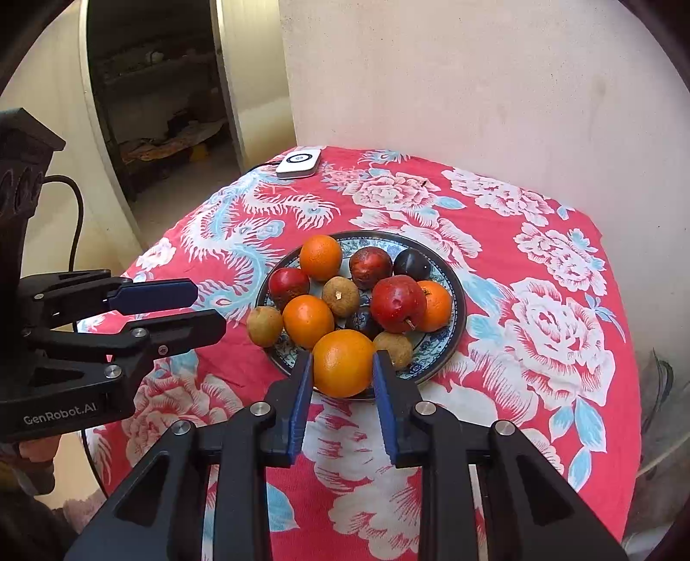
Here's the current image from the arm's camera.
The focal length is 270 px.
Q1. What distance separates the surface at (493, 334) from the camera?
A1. 16.9 cm

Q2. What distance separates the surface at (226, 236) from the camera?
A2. 27.5 cm

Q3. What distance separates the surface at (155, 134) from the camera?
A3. 217.1 cm

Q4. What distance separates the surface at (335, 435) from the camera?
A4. 13.3 cm

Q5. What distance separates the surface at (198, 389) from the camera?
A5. 15.4 cm

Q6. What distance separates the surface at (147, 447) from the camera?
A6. 12.0 cm

